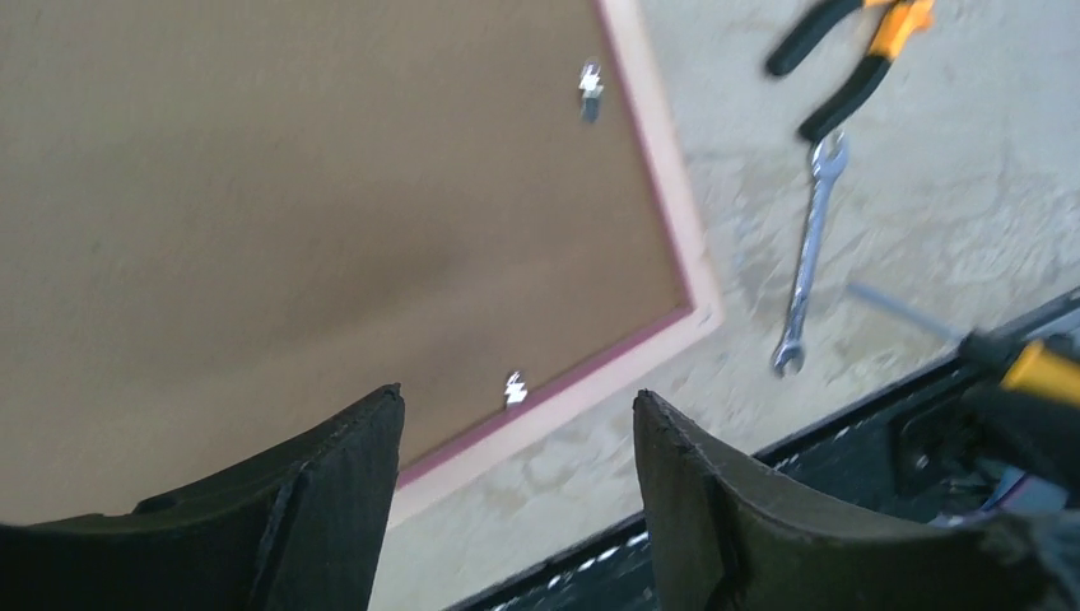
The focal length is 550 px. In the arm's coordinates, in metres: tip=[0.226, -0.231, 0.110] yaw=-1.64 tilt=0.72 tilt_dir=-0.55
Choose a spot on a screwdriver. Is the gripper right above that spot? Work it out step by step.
Screwdriver: at (1033, 372)
Where the gripper would land: (449, 326)
Offset right in the picture ≈ 0.175 m
Offset up in the picture ≈ -0.003 m
Picture right, in the arm's axes = (cos(yaw), sin(yaw)) = (cos(-1.64), sin(-1.64)) = (-0.069, -0.998)
Picture up, in the arm's axes = (-sin(yaw), cos(yaw)) = (0.998, -0.069)
Move = offset right × picture right + offset up × picture up = 0.175 × (-0.069, -0.998) + (-0.003) × (0.998, -0.069) = (-0.015, -0.174) m
Goal = tip + move = (0.226, -0.231) + (-0.015, -0.174) = (0.211, -0.405) m
Distance to move = √((-0.015)² + (-0.174)²) = 0.175 m
Lined up (within 0.02 m)? 0.175 ≥ 0.02, so no
